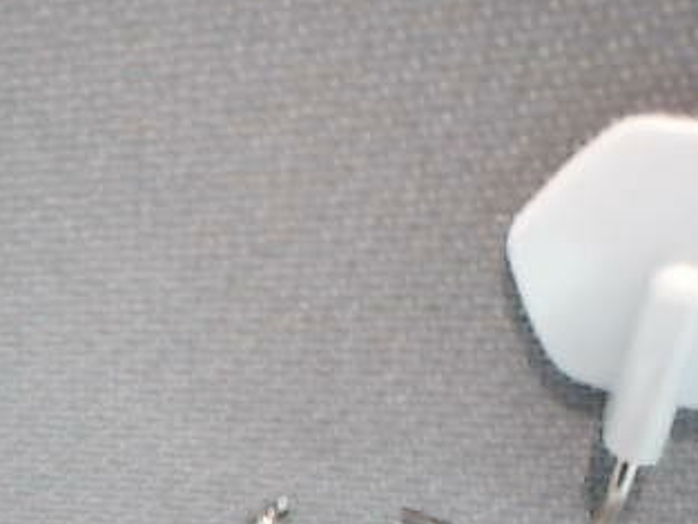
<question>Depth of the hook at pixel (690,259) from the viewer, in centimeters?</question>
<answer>9.3 cm</answer>
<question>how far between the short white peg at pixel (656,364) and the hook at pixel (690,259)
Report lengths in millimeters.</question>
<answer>11 mm</answer>
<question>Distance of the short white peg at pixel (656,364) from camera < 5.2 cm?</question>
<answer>Nope</answer>
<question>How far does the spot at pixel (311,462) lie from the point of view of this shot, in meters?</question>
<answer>0.119 m</answer>
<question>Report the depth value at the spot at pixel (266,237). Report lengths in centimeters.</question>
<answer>10.5 cm</answer>
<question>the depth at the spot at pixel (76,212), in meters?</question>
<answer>0.109 m</answer>
